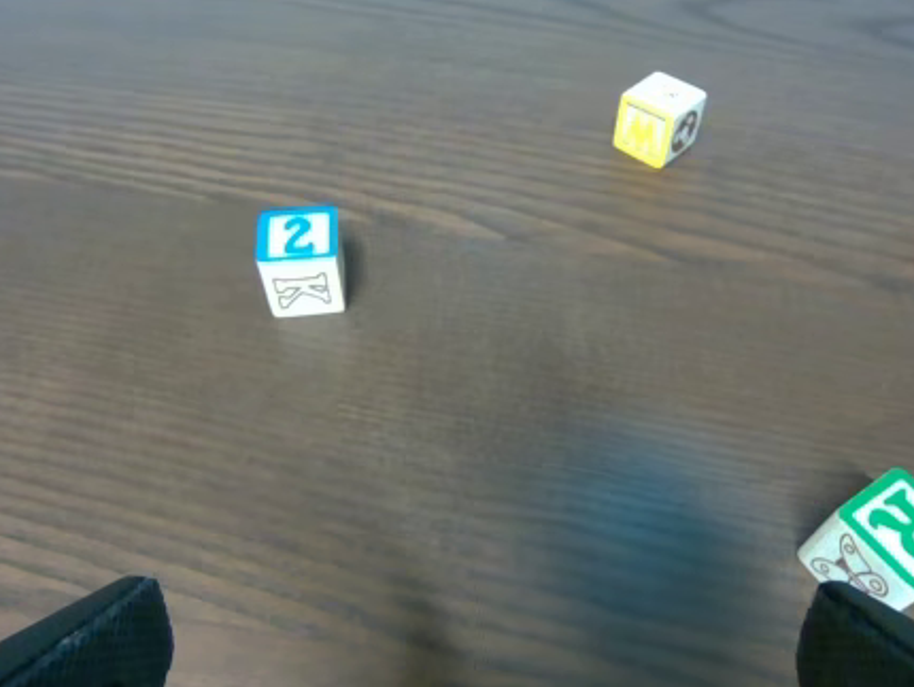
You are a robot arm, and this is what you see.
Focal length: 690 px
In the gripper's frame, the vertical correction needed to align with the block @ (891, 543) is 0.054m down.
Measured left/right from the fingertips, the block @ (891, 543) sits 0.115m to the right.
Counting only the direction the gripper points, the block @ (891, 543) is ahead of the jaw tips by 0.080m.
